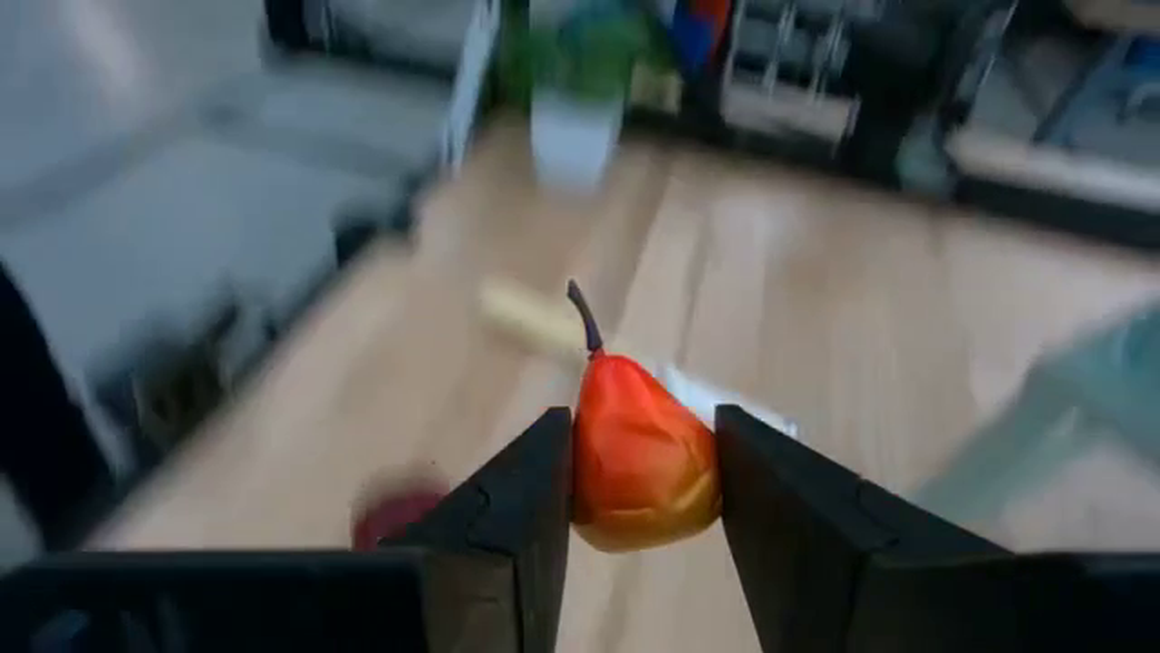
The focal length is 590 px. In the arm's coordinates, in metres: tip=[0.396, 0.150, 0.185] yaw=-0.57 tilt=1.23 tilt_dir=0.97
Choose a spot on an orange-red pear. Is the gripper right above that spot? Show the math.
Orange-red pear: at (633, 459)
Where the gripper would land: (639, 429)
Offset right in the picture ≈ -0.002 m
Offset up in the picture ≈ -0.011 m
Picture right, in the arm's axes = (cos(yaw), sin(yaw)) = (cos(-0.57), sin(-0.57)) = (0.842, -0.540)
Picture up, in the arm's axes = (-sin(yaw), cos(yaw)) = (0.540, 0.842)
Move = offset right × picture right + offset up × picture up = -0.002 × (0.842, -0.540) + (-0.011) × (0.540, 0.842) = (-0.008, -0.008) m
Goal = tip + move = (0.396, 0.150) + (-0.008, -0.008) = (0.388, 0.142) m
Distance to move = √((-0.008)² + (-0.008)²) = 0.011 m
Lined up (within 0.02 m)? 0.011 < 0.02, so yes
